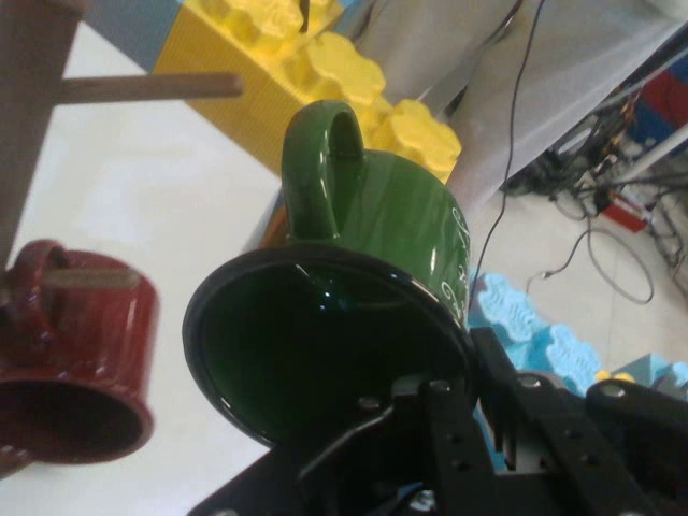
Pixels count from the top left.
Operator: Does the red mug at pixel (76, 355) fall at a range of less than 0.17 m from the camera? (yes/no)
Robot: no
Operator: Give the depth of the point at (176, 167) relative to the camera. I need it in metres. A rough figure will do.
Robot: 0.6 m
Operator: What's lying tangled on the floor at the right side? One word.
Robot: Cables
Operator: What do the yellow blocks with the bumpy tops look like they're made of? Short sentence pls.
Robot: They look like they're made of plastic.
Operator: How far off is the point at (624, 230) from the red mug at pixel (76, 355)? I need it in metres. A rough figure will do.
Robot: 2.2 m
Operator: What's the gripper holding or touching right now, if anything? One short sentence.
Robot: It seems to be gripping a green mug by its dark rim.
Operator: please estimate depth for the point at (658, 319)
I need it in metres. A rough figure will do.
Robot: 2.1 m
